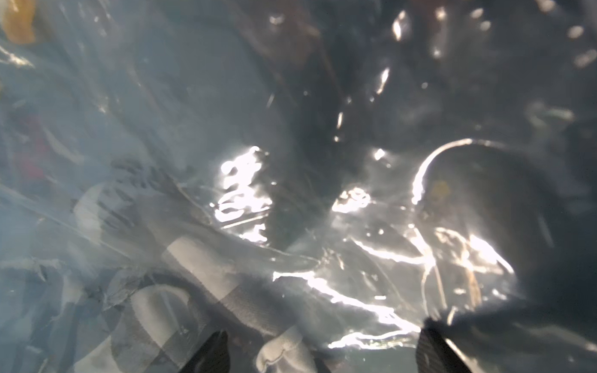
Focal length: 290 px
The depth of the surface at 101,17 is 0.096 m.
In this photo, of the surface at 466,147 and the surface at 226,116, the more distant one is the surface at 226,116.
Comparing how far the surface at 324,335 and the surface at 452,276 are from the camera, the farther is the surface at 324,335.
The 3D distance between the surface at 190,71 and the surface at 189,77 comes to 0.002 m.
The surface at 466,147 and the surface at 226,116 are 0.068 m apart.
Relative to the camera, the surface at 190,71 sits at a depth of 0.089 m.
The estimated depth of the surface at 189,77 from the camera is 0.091 m.
